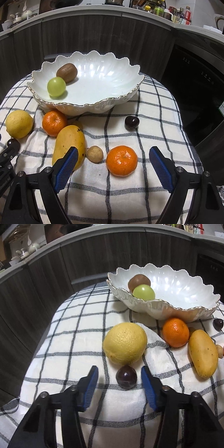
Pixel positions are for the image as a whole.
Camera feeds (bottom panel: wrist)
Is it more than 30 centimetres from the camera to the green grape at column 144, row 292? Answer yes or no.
No.
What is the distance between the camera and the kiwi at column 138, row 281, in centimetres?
Around 23.2 centimetres.
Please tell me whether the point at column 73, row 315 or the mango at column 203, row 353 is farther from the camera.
The point at column 73, row 315.
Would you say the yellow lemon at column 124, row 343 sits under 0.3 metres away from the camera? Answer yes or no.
Yes.
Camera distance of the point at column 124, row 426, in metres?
Around 0.088 metres.
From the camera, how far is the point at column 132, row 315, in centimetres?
Around 20.7 centimetres.
